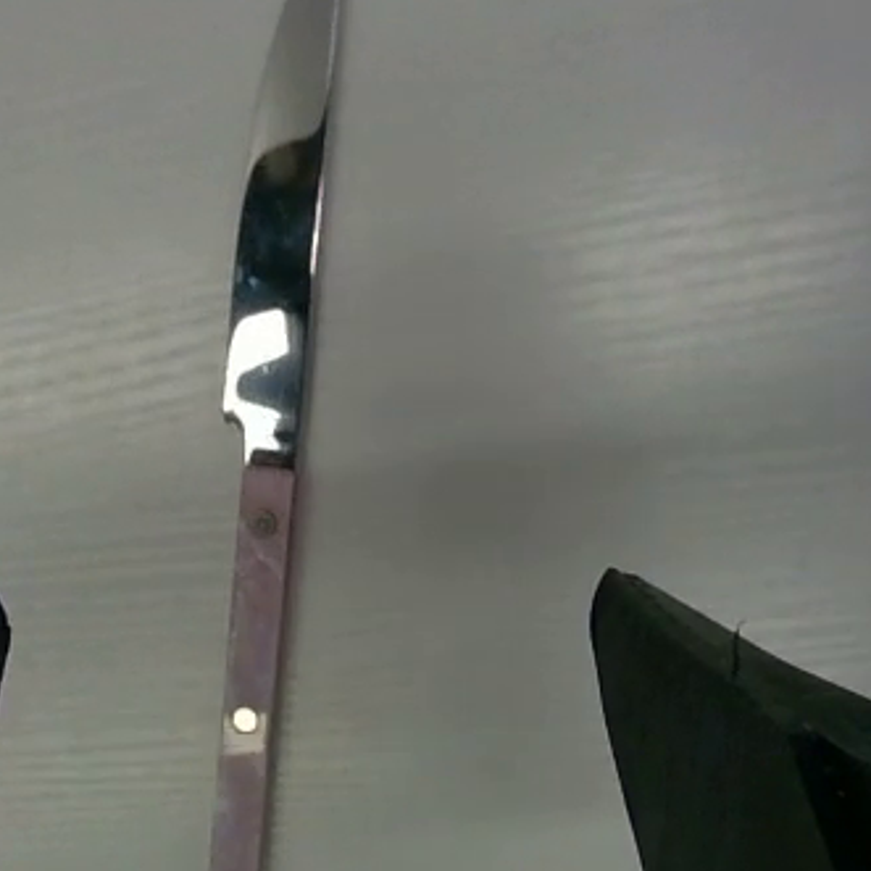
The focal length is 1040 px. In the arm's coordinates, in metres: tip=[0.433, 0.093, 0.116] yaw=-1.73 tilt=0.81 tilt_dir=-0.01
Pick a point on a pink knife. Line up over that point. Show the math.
Pink knife: pixel (269, 435)
Going straight down, the gripper lands at: (372, 525)
Gap right in the picture ≈ -0.022 m
Gap up in the picture ≈ 0.020 m
Picture right, in the arm's axes = (cos(yaw), sin(yaw)) = (cos(-1.73), sin(-1.73)) = (-0.159, -0.987)
Picture up, in the arm's axes = (-sin(yaw), cos(yaw)) = (0.987, -0.159)
Move = gap right × picture right + gap up × picture up = -0.022 × (-0.159, -0.987) + 0.020 × (0.987, -0.159) = (0.023, 0.019) m
New position = tip + move = (0.433, 0.093) + (0.023, 0.019) = (0.456, 0.112) m
Length of the move = √(0.023² + 0.019²) = 0.030 m
Lined up already (within 0.02 m)? 0.030 ≥ 0.02, so no
